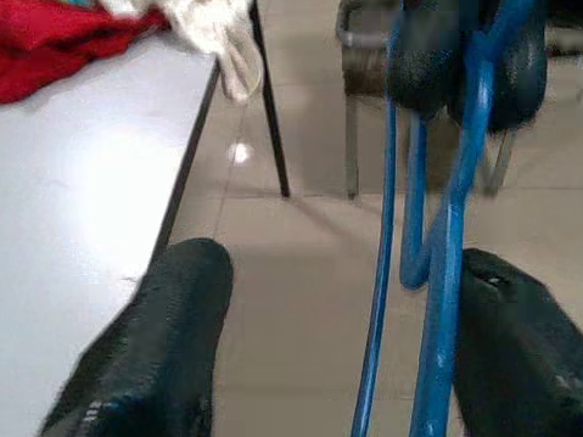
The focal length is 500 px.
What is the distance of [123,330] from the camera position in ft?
0.220

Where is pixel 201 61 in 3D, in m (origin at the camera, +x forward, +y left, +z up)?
(0.469, 0.086, 0.148)

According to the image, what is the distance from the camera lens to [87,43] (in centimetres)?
49.0

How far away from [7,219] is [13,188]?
0.114 feet

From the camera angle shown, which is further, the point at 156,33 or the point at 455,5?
the point at 156,33

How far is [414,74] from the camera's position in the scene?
10.6 centimetres

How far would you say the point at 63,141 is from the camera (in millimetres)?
412

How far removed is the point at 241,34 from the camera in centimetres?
50.7

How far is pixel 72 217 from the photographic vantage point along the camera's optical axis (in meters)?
0.349

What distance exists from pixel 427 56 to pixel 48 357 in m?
0.260

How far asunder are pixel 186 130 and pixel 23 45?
0.202 metres

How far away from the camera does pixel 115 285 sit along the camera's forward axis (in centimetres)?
30.2

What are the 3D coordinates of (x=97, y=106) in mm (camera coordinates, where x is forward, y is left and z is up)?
(440, 173, 99)

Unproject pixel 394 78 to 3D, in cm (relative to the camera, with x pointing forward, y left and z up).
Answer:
(11.0, -2.3, 3.1)

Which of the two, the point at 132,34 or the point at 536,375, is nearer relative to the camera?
the point at 536,375

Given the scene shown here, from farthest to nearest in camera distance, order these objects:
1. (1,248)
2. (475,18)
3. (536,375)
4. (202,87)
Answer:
(202,87) > (1,248) > (475,18) > (536,375)

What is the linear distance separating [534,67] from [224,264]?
0.071 meters

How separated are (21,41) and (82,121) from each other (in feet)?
0.378

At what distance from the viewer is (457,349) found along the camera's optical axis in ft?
0.270

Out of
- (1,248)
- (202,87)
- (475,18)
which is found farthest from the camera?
(202,87)

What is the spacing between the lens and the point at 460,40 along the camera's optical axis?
102mm

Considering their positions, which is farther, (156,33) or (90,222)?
(156,33)
